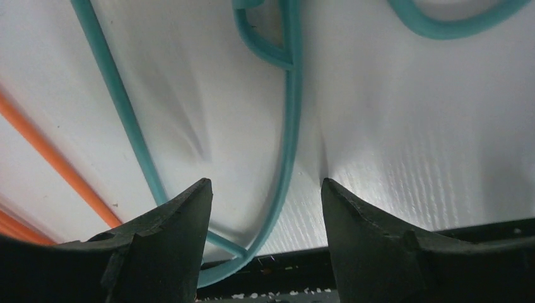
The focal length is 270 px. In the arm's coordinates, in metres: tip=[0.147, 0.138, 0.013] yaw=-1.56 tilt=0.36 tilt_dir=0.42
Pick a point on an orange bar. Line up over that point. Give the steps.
Orange bar: at (10, 113)
Where the gripper would land: (268, 176)
Gap right in the image ≈ -0.154 m
Gap up in the image ≈ 0.029 m
Image right, in the arm's axes = (cos(yaw), sin(yaw)) = (cos(-1.56), sin(-1.56)) = (0.011, -1.000)
Image up, in the arm's axes = (-sin(yaw), cos(yaw)) = (1.000, 0.011)
Move = gap right × image right + gap up × image up = -0.154 × (0.011, -1.000) + 0.029 × (1.000, 0.011) = (0.027, 0.154) m
Target = tip + move = (0.147, 0.138) + (0.027, 0.154) = (0.174, 0.292) m
Length of the move = √(0.027² + 0.154²) = 0.156 m
Lined up before moving (within 0.02 m)? 0.156 ≥ 0.02, so no
